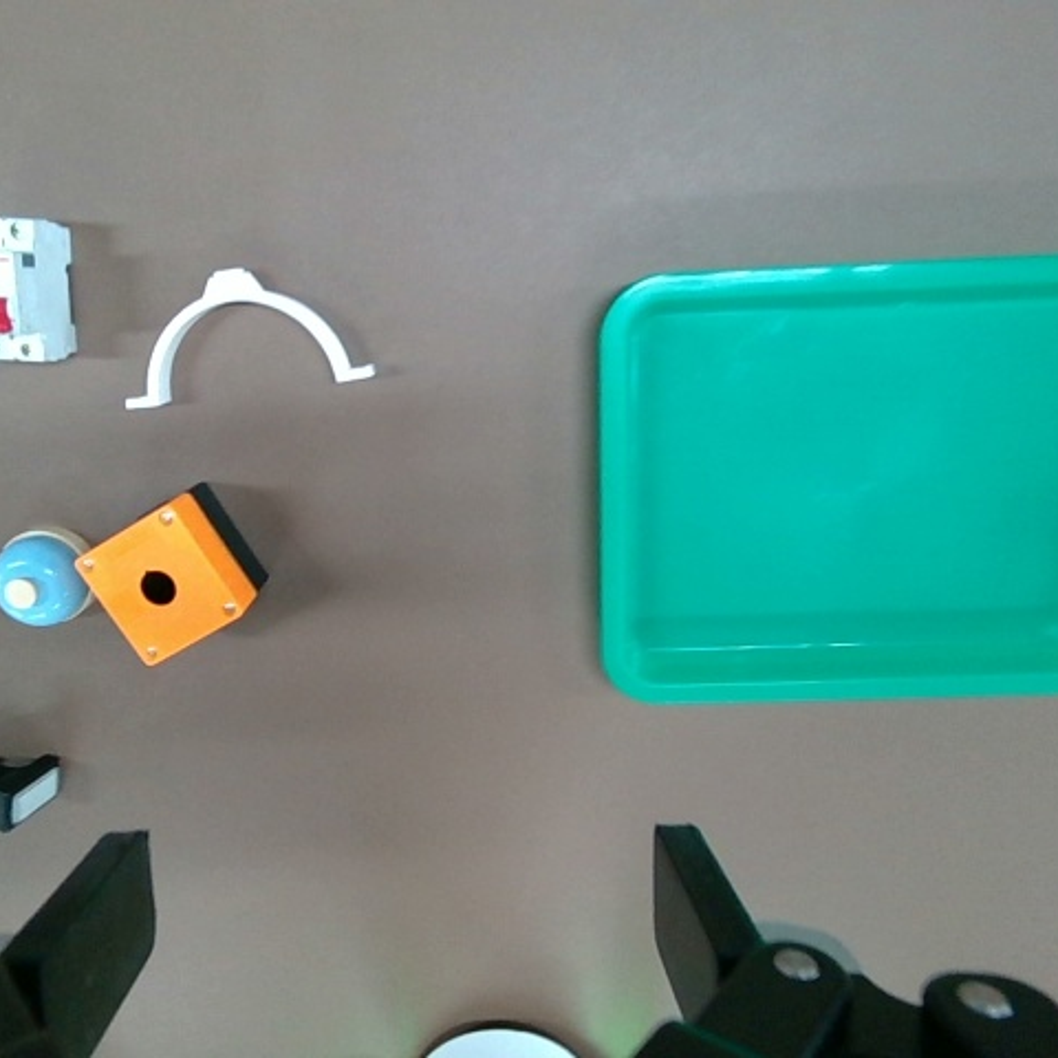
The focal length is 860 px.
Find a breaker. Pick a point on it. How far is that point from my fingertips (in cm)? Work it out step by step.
Where the fingertips would meet: at (403, 843), depth ≈ 16.4 cm
Breaker: at (9, 298), depth ≈ 45.7 cm
Forward = object depth - fingertip depth = 45.7 - 16.4 = 29.3 cm
Right of the fingertips ≈ -23.2 cm
Down from the fingertips ≈ -18.6 cm
Straight-line distance = √(forward² + right² + down²) = √(29.3² + (-23.2)² + (-18.6)²) = 41.7 cm
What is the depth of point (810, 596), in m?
0.548
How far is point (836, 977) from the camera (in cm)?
10.2
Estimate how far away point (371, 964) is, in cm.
65.2
